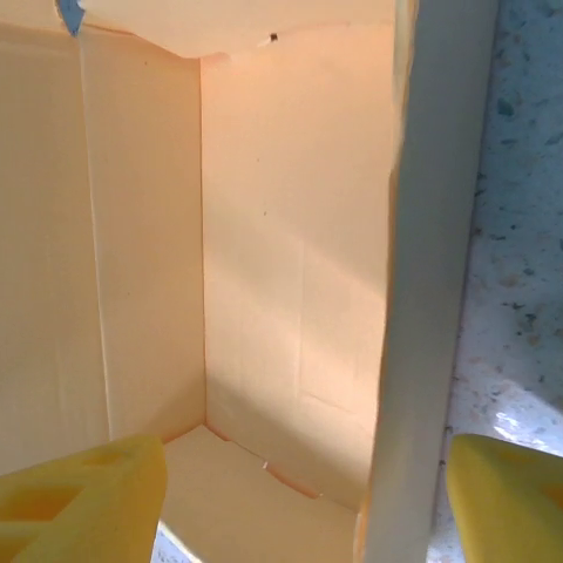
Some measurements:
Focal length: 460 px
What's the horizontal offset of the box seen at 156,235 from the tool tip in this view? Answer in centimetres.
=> Left by 5.1 centimetres
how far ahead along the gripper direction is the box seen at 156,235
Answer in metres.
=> 0.082 metres
